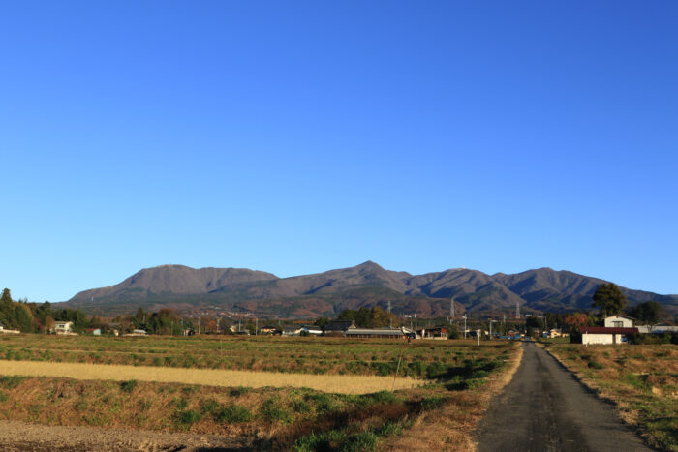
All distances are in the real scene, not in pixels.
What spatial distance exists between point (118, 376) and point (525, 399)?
28868 millimetres

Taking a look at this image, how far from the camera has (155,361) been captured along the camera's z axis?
58.8 m

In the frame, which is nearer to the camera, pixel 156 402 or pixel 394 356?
pixel 156 402

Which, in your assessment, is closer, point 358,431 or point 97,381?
point 358,431

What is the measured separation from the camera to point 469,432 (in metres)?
18.5

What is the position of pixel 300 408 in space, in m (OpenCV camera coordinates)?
(-1.70, 8.13, 26.17)

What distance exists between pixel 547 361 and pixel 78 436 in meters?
50.5

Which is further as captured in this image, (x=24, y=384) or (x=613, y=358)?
(x=613, y=358)

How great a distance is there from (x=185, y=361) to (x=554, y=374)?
3426cm

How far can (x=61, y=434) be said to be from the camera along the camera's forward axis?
83.1ft

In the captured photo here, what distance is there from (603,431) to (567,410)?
4.73m

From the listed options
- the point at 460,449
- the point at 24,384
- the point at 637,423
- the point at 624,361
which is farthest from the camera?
the point at 624,361

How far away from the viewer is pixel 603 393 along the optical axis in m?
29.8

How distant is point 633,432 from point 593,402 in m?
8.09

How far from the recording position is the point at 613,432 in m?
19.0

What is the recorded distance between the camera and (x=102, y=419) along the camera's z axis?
2767cm

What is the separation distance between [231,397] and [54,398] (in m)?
9.89

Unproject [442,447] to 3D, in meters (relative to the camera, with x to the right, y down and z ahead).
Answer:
(2.75, 5.90, 15.68)

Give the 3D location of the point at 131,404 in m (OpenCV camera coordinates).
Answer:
(-10.08, 8.64, 28.58)

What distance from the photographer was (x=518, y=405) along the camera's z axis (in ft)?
82.9

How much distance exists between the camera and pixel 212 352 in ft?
242

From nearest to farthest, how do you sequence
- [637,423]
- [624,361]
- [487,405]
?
[637,423]
[487,405]
[624,361]

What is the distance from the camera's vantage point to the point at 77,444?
23047 mm
